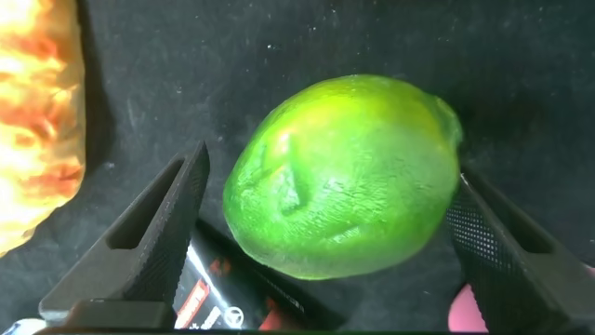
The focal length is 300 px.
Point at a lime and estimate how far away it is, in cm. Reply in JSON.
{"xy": [344, 177], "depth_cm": 7.5}
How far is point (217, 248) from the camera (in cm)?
15.6
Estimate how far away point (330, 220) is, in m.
0.078
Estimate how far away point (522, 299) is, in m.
0.072
